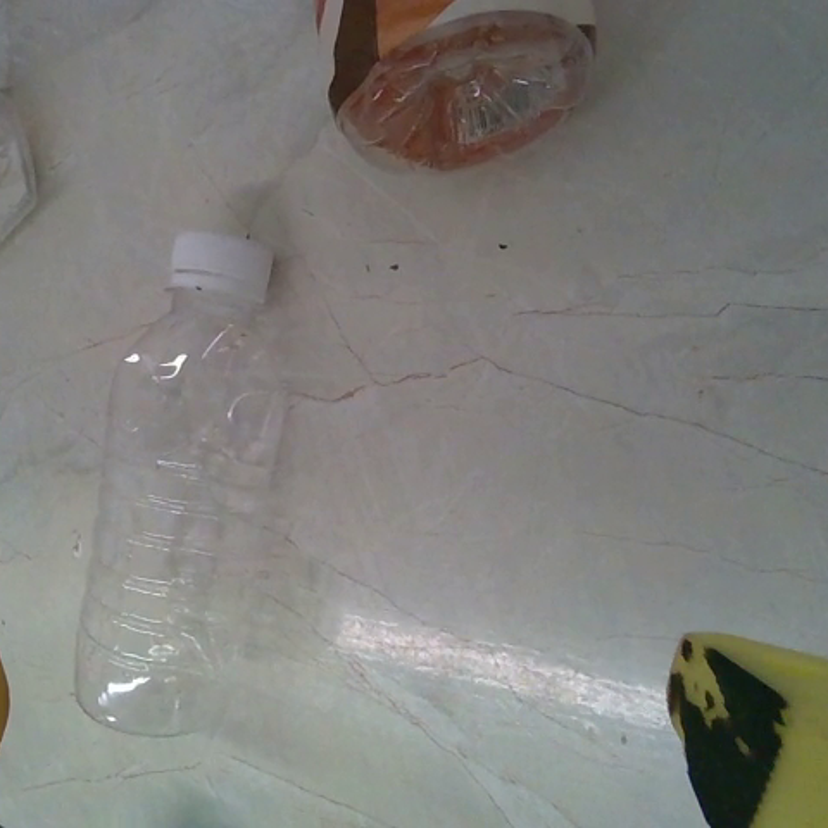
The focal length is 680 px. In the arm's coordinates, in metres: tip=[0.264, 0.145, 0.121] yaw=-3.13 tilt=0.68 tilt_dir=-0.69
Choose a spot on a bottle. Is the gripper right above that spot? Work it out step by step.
Bottle: pixel (197, 392)
Going straight down, the gripper lands at: (547, 527)
Error right in the picture ≈ -0.127 m
Error up in the picture ≈ 0.038 m
Picture right, in the arm's axes = (cos(yaw), sin(yaw)) = (cos(-3.13), sin(-3.13)) = (-1.000, -0.012)
Picture up, in the arm's axes = (-sin(yaw), cos(yaw)) = (0.012, -1.000)
Move = error right × picture right + error up × picture up = -0.127 × (-1.000, -0.012) + 0.038 × (0.012, -1.000) = (0.127, -0.036) m
Target = tip + move = (0.264, 0.145) + (0.127, -0.036) = (0.391, 0.109) m
Distance to move = √(0.127² + (-0.036)²) = 0.132 m
Lined up (within 0.02 m)? 0.132 ≥ 0.02, so no
